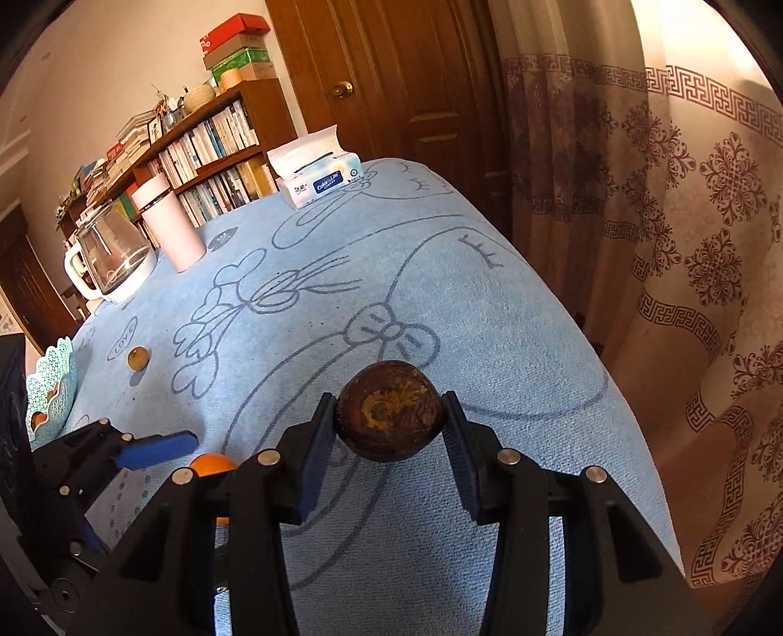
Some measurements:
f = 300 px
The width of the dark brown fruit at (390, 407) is 3.9 centimetres.
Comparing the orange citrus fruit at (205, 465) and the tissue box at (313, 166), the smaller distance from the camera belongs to the orange citrus fruit.
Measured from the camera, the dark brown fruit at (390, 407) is 10.4 centimetres away.
